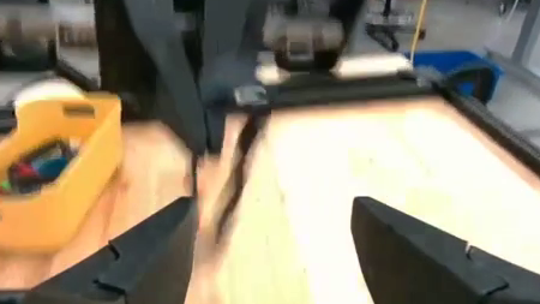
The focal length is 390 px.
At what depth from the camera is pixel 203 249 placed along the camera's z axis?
1.226 feet

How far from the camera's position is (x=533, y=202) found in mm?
434

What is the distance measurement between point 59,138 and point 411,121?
0.481 meters

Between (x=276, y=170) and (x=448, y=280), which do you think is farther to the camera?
(x=276, y=170)

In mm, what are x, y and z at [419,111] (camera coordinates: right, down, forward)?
(220, -61, 599)

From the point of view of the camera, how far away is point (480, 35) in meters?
3.222

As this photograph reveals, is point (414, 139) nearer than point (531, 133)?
Yes

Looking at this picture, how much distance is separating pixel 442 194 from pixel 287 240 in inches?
7.29

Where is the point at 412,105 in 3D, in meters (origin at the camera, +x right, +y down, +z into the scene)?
(0.216, -0.072, 0.617)

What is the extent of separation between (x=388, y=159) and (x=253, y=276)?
243mm

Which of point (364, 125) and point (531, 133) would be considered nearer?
point (364, 125)

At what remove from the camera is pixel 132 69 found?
0.540ft

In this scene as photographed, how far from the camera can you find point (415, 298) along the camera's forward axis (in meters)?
0.079

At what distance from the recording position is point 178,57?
13.5cm

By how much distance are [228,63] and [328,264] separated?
0.267 m

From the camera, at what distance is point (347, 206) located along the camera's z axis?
42.7 cm

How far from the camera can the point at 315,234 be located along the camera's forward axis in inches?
15.39
